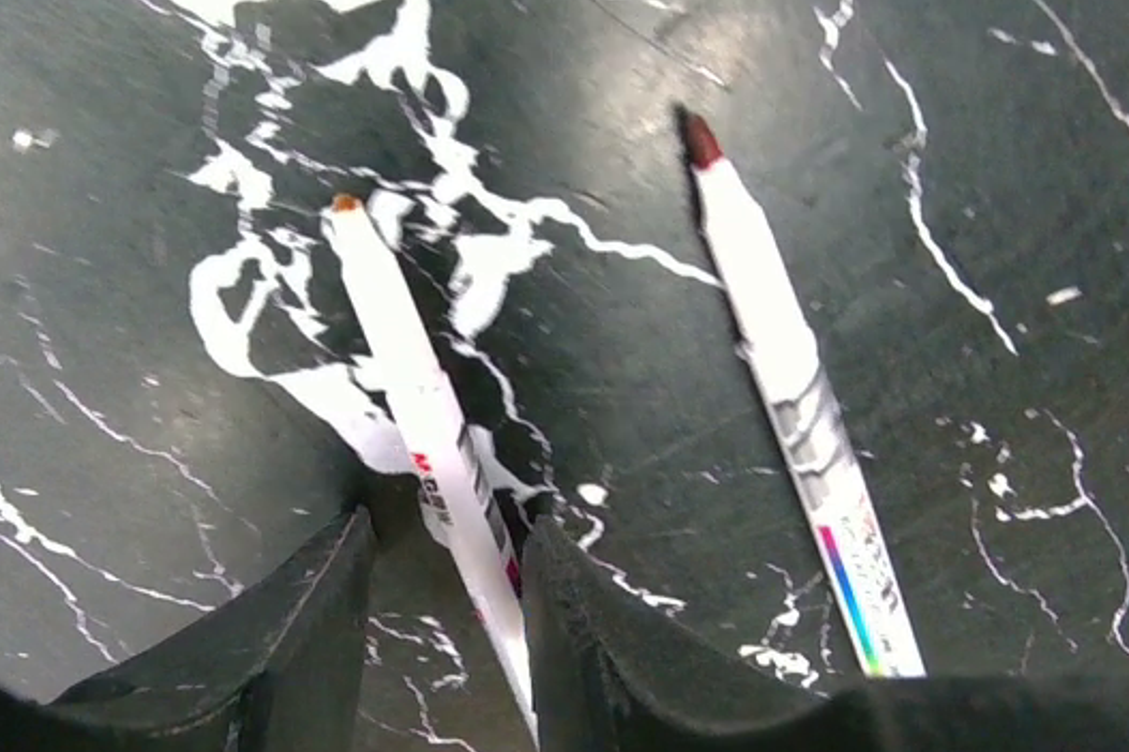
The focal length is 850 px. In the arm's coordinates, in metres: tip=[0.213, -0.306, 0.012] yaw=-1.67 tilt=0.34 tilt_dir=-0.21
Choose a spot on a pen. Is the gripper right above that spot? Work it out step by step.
Pen: at (778, 341)
Spot straight below the gripper: (442, 523)
Error right in the image ~ 0.049 m
Error up in the image ~ 0.038 m
Image right, in the arm's axes = (cos(yaw), sin(yaw)) = (cos(-1.67), sin(-1.67)) = (-0.099, -0.995)
Image up, in the arm's axes = (-sin(yaw), cos(yaw)) = (0.995, -0.099)
Move = error right * image right + error up * image up = 0.049 * (-0.099, -0.995) + 0.038 * (0.995, -0.099) = (0.033, -0.053) m
New position = tip + move = (0.213, -0.306) + (0.033, -0.053) = (0.246, -0.359) m
Length of the move = sqrt(0.033**2 + (-0.053)**2) = 0.062 m
Lined up (within 0.02 m)? 0.062 >= 0.02, so no
